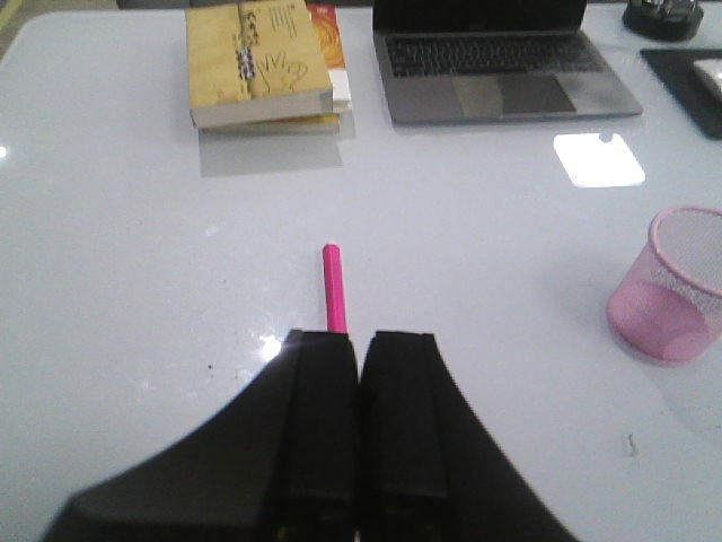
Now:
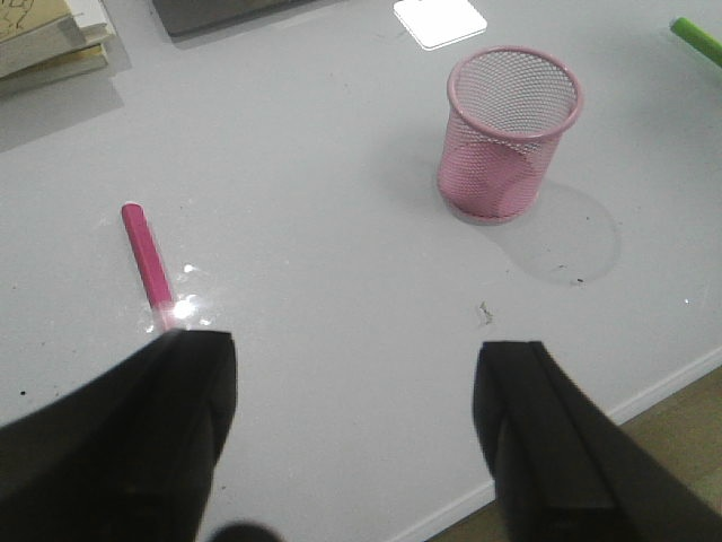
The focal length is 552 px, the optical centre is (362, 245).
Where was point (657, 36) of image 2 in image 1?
out of view
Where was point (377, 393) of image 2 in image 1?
hidden
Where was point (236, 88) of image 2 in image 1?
[437, 177]
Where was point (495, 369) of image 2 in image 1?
on the gripper
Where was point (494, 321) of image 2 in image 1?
[638, 456]
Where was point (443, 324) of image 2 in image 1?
[586, 441]
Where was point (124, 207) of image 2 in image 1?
[327, 245]
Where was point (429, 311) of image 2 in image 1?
[574, 423]
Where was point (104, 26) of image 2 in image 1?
[347, 102]
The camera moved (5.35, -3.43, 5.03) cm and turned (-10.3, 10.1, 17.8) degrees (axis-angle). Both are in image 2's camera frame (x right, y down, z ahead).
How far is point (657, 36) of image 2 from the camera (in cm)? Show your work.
Match in image 1: out of view, so can't triangulate
Depth ≈ 54.6 cm
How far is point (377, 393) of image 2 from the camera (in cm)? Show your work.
Match in image 1: hidden, so can't triangulate
Depth ≈ 36.1 cm
